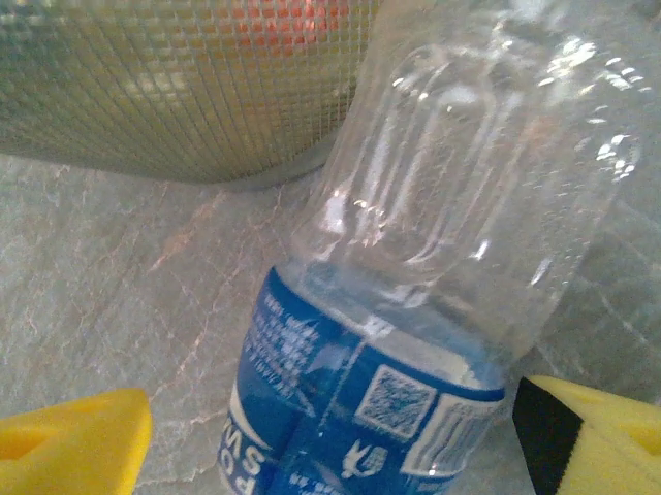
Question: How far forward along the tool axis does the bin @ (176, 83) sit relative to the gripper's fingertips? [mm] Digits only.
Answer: 27

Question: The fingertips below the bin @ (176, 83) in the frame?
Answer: yes

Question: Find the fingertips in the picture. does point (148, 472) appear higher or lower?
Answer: lower

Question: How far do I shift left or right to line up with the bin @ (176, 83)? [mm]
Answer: left by 35

